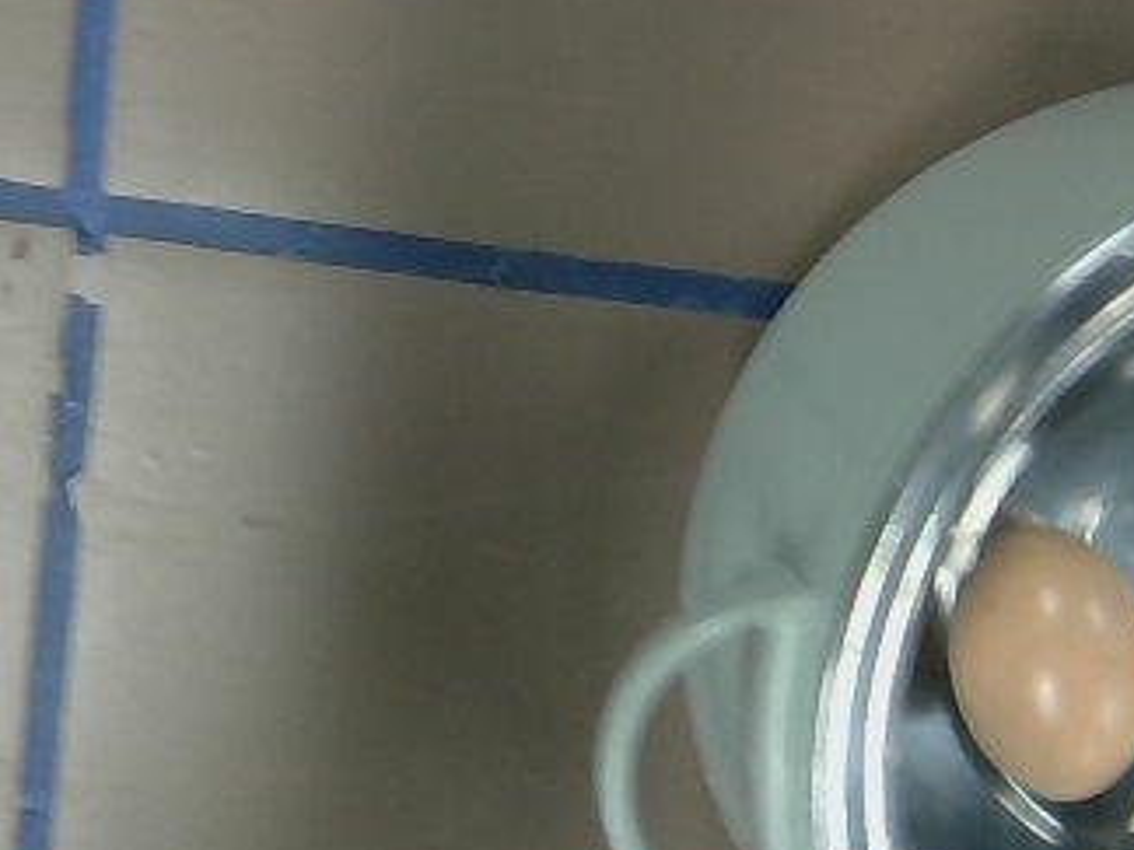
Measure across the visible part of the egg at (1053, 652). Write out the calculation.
True span ~ 6.0 cm
Edge pixels: (1053, 533), (1053, 799)
Span in pixels = 799 - 533 = 266 px
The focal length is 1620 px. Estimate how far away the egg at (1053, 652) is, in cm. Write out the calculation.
Depth = focal length * true span / span in pixels = 1620 * 6.0 / 266 = 36.5 cm
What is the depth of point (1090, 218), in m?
0.302
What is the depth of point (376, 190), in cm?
40.5
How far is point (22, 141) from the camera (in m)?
0.400
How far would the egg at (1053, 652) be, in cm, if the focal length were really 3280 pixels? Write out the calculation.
Depth = focal length * true span / span in pixels = 3280 * 6.0 / 266 = 74.0 cm
